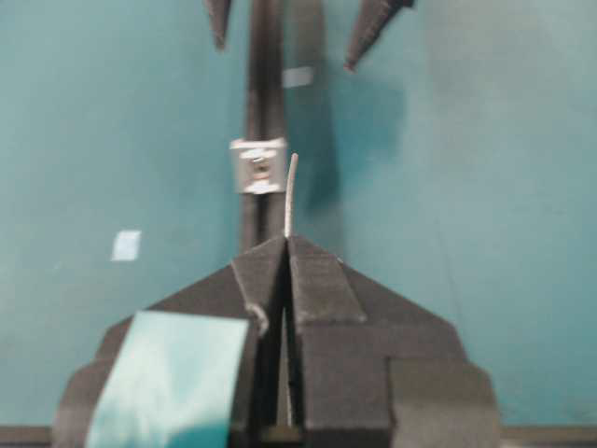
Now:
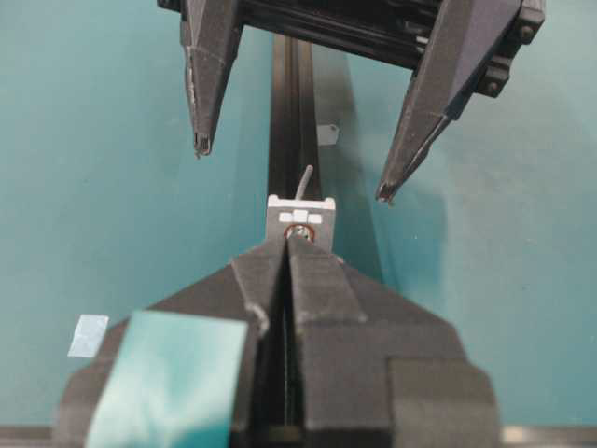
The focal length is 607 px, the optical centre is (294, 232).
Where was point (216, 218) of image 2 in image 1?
[216, 158]
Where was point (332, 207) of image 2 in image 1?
[284, 144]
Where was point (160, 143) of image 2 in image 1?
[172, 100]
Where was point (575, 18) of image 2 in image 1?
out of view
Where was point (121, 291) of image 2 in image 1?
[146, 215]
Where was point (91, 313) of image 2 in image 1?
[128, 228]
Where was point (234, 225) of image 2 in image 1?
[229, 162]
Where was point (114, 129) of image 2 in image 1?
[136, 91]
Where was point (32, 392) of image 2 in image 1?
[88, 285]
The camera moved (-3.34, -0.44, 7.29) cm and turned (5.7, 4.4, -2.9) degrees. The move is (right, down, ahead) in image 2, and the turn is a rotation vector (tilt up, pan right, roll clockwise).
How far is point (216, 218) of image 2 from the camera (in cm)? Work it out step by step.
Match in image 1: (216, 158)
Lens distortion: small
Corrected for the turn = (216, 158) rotated by (-5.7, -4.4, 2.9) degrees = (171, 213)
Parallax in x = 171 - 216 = -45 px
Pixels from centre = 171 - 294 = -123 px
Depth = (focal length * move right - pixels from centre * move ahead) / parallax = (607 * (-3.34) - (-123) * 7.29) / (-45) = (-2027.38 - (-896.67)) / (-45) = -1130.71 / (-45) = 25.1 cm
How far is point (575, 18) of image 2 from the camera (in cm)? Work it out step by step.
Match in image 1: out of view, so can't triangulate
Depth ≈ 42.8 cm
